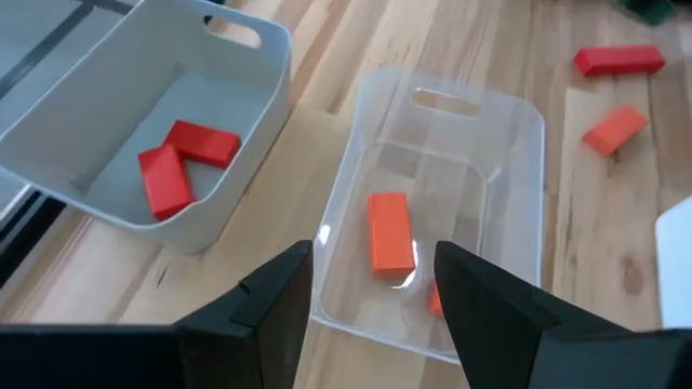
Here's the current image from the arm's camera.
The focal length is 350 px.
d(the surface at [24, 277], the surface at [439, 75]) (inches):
16.3
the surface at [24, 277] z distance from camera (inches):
10.5
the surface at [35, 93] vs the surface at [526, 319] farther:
surface at [35, 93]
